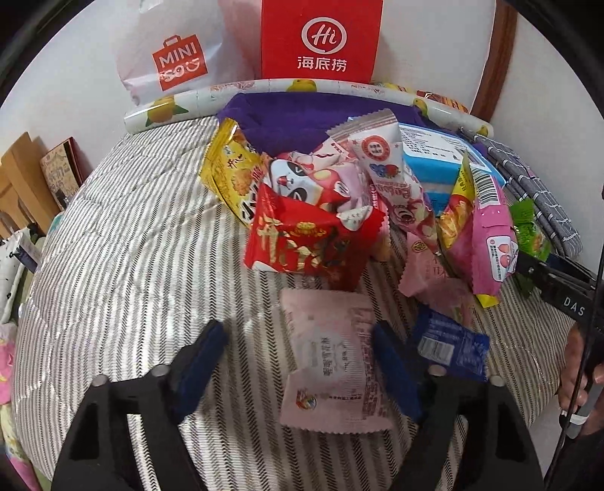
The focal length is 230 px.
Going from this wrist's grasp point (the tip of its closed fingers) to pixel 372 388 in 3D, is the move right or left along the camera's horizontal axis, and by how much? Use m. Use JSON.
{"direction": "right", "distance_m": 0.036}

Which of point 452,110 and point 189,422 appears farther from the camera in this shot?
point 452,110

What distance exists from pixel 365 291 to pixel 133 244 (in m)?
0.177

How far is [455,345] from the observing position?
99mm

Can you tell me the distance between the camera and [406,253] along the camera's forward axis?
15.6 cm

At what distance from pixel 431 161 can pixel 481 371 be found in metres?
0.145

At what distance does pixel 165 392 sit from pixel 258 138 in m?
0.202

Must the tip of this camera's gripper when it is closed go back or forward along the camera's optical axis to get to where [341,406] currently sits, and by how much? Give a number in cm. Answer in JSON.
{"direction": "back", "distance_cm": 3.9}

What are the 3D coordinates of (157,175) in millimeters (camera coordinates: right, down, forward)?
(-160, -99, 215)

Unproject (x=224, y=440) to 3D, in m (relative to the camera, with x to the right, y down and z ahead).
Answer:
(-0.036, 0.087, 0.084)

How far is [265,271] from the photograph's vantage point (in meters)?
0.142

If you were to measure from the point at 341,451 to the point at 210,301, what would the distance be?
10.9 centimetres

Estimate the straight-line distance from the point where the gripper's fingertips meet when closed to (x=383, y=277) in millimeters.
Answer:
63

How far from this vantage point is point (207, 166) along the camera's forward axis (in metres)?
0.171

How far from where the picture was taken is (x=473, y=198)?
4.71 inches

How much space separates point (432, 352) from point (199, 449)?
13.1 centimetres

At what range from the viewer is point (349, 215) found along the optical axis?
0.108 meters

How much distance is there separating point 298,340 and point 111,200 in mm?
248

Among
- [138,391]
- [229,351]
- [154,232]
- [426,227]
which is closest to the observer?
[138,391]

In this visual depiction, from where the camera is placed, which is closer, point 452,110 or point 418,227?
point 418,227

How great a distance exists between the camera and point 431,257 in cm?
12.4

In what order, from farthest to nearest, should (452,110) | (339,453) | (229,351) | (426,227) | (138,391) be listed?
1. (452,110)
2. (426,227)
3. (229,351)
4. (339,453)
5. (138,391)

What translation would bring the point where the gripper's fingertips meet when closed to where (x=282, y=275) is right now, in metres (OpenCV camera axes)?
(-0.009, -0.027, 0.010)

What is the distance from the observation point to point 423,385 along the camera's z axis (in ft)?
0.206

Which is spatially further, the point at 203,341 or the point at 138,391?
the point at 203,341

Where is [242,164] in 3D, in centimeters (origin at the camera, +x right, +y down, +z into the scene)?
(-3.8, -6.7, 14.5)

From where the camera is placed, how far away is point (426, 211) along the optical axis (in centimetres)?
12.5
